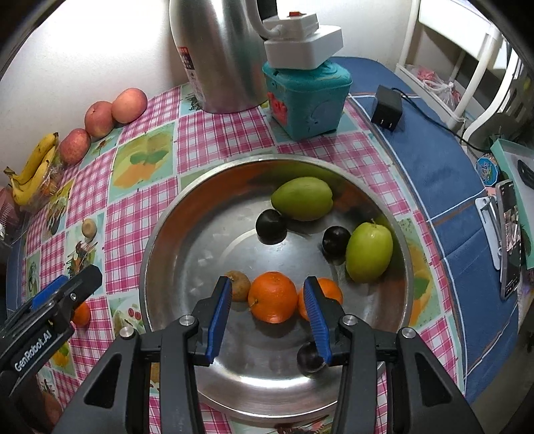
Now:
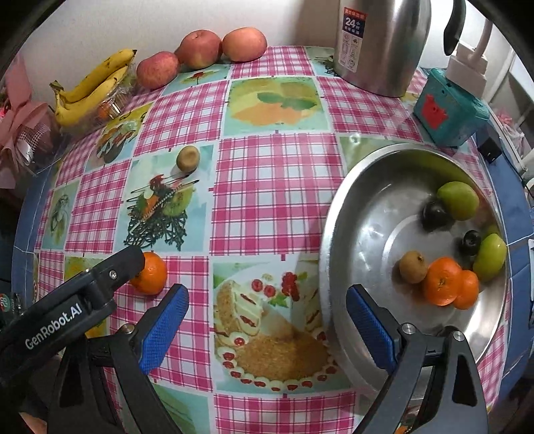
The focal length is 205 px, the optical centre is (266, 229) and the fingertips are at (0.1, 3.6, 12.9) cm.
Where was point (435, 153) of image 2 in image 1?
[259, 159]
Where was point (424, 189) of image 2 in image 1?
[265, 197]
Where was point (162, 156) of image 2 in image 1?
[79, 226]
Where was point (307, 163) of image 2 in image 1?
[154, 212]
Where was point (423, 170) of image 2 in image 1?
[263, 177]
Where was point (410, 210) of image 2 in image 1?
[246, 226]
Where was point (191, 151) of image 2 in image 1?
[87, 223]
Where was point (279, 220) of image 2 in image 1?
[137, 264]
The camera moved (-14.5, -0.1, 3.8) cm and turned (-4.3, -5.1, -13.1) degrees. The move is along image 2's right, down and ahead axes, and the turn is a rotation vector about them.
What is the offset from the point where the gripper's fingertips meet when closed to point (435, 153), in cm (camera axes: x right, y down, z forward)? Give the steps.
In image 1: (259, 159)
Lens distortion: too large to triangulate
Depth ≈ 14.4 cm
Right of the camera ≈ 17.1 cm
Down from the camera ≈ -7.8 cm
From the fingertips = (right, down, depth) − fingertips = (17.1, -7.8, 14.4) − (0.1, 3.6, 12.9) = (17.0, -11.4, 1.5) cm
If I closed now, would that point be between the fingertips? no
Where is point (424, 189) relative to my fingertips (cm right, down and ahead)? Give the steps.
In image 1: (265, 197)
Lens distortion: too large to triangulate
Depth ≈ 16.7 cm
Right of the camera ≈ 16.9 cm
Down from the camera ≈ -4.3 cm
From the fingertips = (right, down, depth) − fingertips = (16.9, -4.3, 16.7) − (0.1, 3.6, 12.9) = (16.8, -7.9, 3.8) cm
If I closed now, would that point be between the fingertips? no
